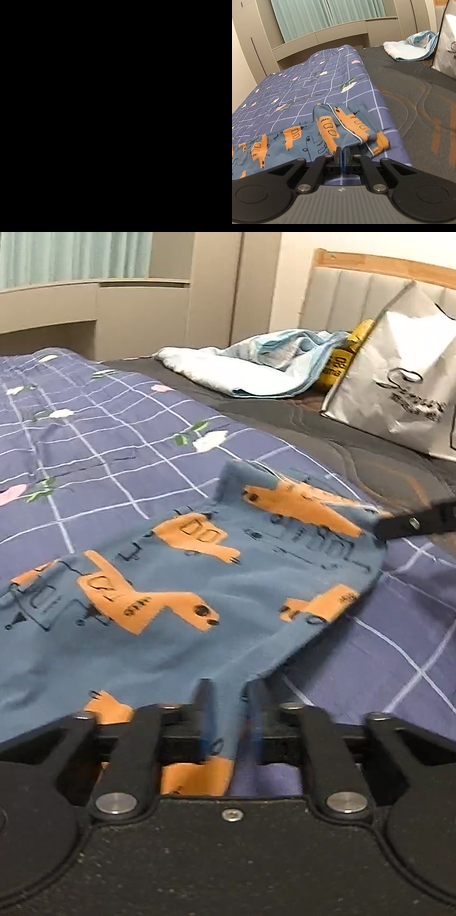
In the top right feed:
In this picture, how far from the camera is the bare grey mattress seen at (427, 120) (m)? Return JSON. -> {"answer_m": 0.25}
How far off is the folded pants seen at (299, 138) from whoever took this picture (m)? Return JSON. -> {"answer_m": 0.25}
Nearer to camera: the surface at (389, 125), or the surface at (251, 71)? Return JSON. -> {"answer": "surface at (389, 125)"}
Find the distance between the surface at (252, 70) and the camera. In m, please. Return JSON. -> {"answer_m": 1.69}
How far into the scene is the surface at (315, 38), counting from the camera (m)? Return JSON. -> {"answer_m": 1.53}
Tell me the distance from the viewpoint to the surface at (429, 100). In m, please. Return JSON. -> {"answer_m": 0.31}
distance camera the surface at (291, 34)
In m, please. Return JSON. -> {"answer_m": 1.83}
